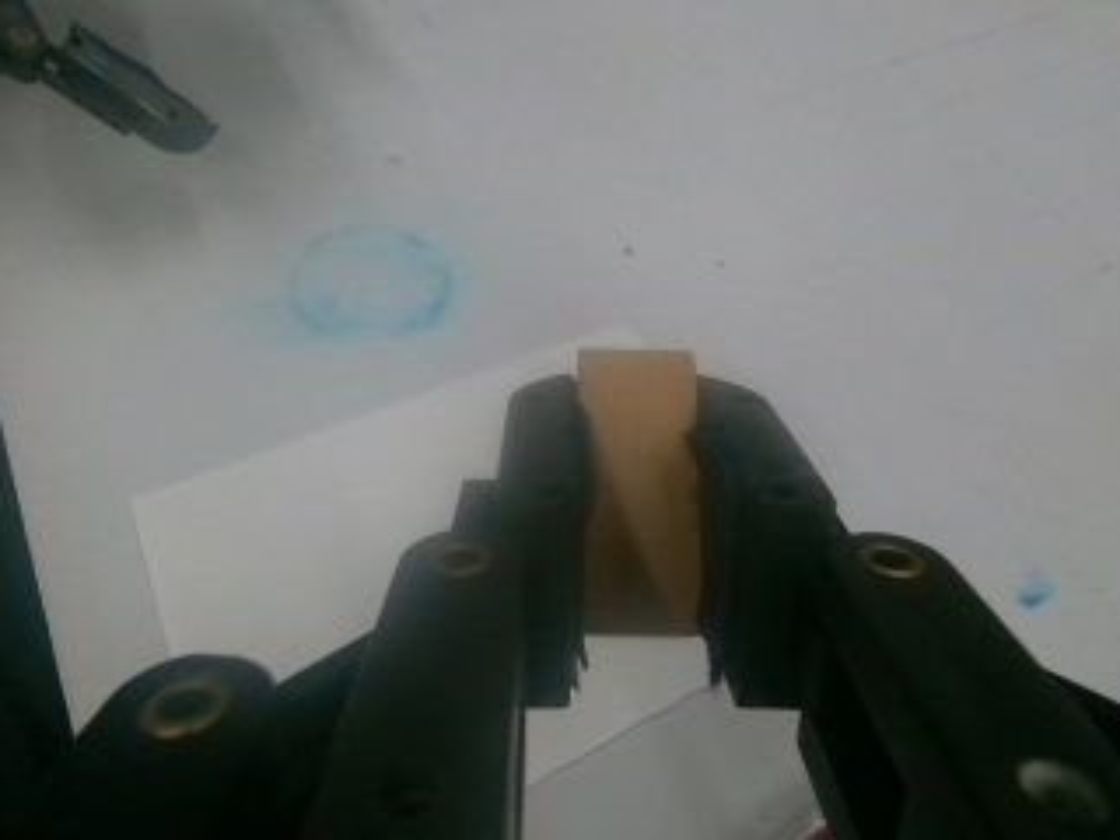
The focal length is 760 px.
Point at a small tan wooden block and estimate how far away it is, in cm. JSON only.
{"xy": [635, 386], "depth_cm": 10.6}
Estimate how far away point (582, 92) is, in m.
0.28
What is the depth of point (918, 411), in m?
0.23
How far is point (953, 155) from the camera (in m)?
0.29
